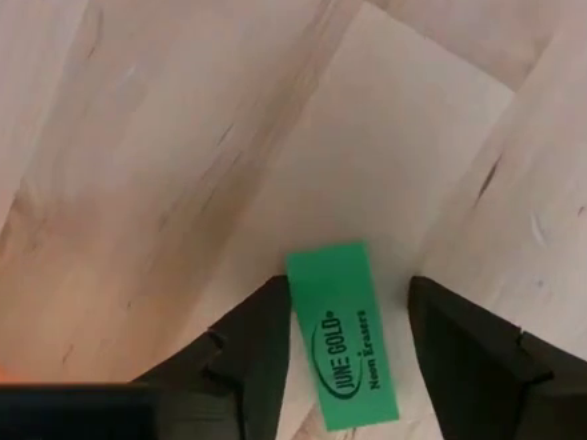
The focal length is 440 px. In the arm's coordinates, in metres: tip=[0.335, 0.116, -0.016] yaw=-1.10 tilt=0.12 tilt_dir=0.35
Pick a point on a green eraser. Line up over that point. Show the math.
Green eraser: pixel (343, 332)
Going straight down, the gripper lands at: (357, 292)
Gap right in the picture ≈ -0.005 m
Gap up in the picture ≈ -0.004 m
Picture right, in the arm's axes = (cos(yaw), sin(yaw)) = (cos(-1.10), sin(-1.10)) = (0.454, -0.891)
Picture up, in the arm's axes = (-sin(yaw), cos(yaw)) = (0.891, 0.454)
Move = gap right * picture right + gap up * picture up = -0.005 * (0.454, -0.891) + (-0.004) * (0.891, 0.454) = (-0.006, 0.003) m
New position = tip + move = (0.335, 0.116) + (-0.006, 0.003) = (0.329, 0.119) m
Distance to move = sqrt((-0.006)^2 + 0.003^2) = 0.007 m
Lined up already (within 0.02 m)? 0.007 < 0.02, so yes
